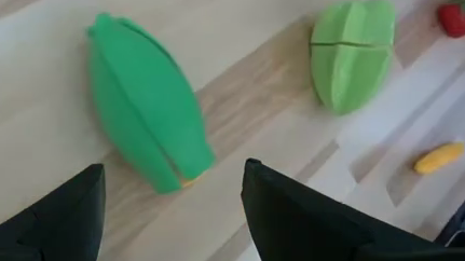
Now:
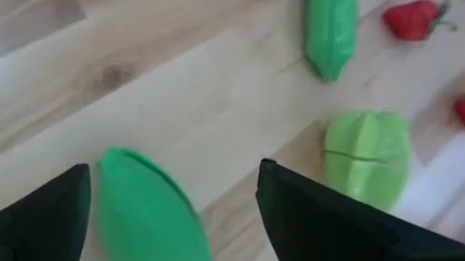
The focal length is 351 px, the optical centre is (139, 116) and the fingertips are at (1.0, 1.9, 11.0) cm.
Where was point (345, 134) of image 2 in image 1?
[332, 25]
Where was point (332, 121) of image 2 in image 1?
[320, 16]
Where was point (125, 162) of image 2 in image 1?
[120, 30]
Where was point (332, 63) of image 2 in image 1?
out of view
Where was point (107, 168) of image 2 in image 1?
[101, 36]
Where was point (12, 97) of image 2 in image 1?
out of view
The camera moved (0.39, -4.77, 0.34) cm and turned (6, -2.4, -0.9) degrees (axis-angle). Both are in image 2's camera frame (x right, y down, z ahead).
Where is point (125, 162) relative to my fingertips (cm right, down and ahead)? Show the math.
Match in image 1: (120, 30)
Lens distortion: small
Without the rotation = (120, 30) rotated by (-6, 2.4, 0.9) degrees = (136, 68)
Parallax in y = 68 - 162 = -94 px
Pixels from centre = 68 - 116 = -48 px
Depth = (focal length * move down - pixels from centre * move ahead) / parallax = (351 * (-4.77) - (-48) * 0.34) / (-94) = (-1674.27 - (-16.32)) / (-94) = -1657.95 / (-94) = 17.6 cm
Right of the camera = (x - centre x) * depth / focal length = (125 - 139) * 17.6 / 351 = -0.7 cm
Down from the camera = (y - centre y) * depth / focal length = (162 - 116) * 17.6 / 351 = 2.3 cm
From the fingertips = (right, down, depth) - fingertips = (-0.7, 2.3, 17.6) - (1.0, 1.9, 11.0) = (-1.7, 0.4, 6.6) cm
Would closing now pinch that exact spot? no
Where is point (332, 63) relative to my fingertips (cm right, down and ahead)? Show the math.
Match in image 1: out of view, so can't triangulate
Depth by eye: about 23.6 cm
Right of the camera: about 13.1 cm
Down from the camera: about -3.7 cm
From the fingertips = (right, down, depth) - fingertips = (13.1, -3.7, 23.6) - (1.0, 1.9, 11.0) = (12.1, -5.6, 12.6) cm
Would closing now pinch that exact spot? no
